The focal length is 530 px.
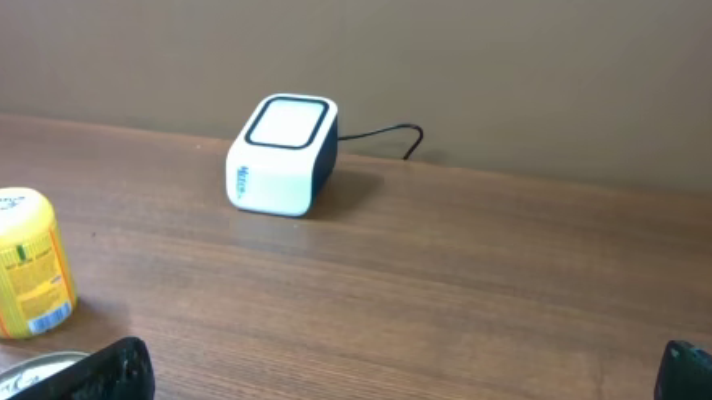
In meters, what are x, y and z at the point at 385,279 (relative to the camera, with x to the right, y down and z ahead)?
(0.025, 0.065, 0.436)

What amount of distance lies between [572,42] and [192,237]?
0.439 metres

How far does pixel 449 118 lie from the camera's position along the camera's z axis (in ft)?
2.052

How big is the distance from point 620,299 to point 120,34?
671mm

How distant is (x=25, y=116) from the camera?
795 mm

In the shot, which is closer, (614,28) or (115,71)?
(614,28)

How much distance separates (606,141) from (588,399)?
1.164ft

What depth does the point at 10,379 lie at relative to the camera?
0.306m

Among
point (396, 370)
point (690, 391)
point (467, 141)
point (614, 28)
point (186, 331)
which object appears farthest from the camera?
point (467, 141)

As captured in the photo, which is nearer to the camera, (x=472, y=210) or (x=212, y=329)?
(x=212, y=329)

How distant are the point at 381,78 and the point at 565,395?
1.373ft

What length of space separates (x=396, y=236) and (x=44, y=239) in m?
0.276

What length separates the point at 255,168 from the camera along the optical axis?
51.7cm

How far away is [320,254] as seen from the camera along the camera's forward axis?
18.58 inches

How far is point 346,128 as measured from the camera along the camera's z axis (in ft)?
2.201

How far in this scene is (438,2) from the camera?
1.866 feet

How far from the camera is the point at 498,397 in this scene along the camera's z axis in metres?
0.327

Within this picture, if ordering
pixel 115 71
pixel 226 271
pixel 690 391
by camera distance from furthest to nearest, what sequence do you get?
pixel 115 71
pixel 226 271
pixel 690 391

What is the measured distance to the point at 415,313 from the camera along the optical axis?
0.398 metres

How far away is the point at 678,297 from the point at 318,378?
11.61 inches

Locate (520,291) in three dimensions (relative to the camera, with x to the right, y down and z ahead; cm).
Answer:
(13.4, 7.4, 42.0)

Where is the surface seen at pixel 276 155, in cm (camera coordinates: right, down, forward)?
(-7.5, -4.3, 51.4)

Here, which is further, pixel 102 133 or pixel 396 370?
pixel 102 133
